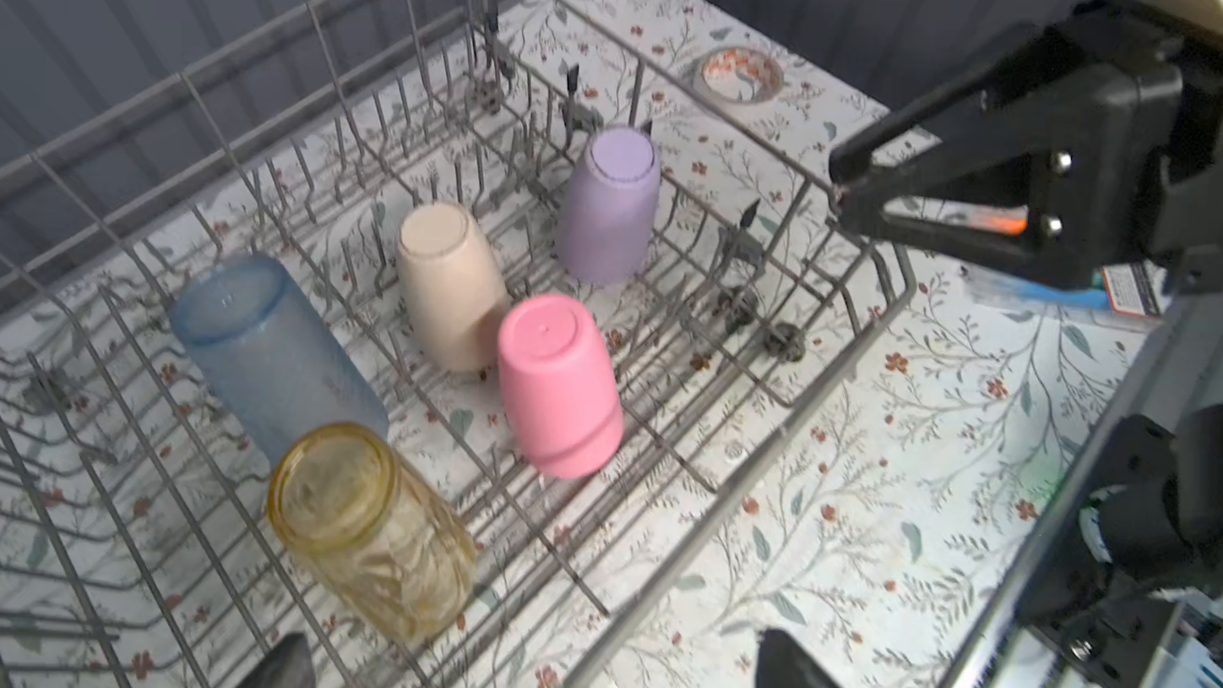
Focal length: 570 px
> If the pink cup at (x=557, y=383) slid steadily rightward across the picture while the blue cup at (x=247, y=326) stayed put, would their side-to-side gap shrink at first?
no
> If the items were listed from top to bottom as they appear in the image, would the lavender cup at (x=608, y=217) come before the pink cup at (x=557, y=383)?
yes
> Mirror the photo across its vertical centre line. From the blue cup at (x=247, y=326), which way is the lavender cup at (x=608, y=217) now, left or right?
left
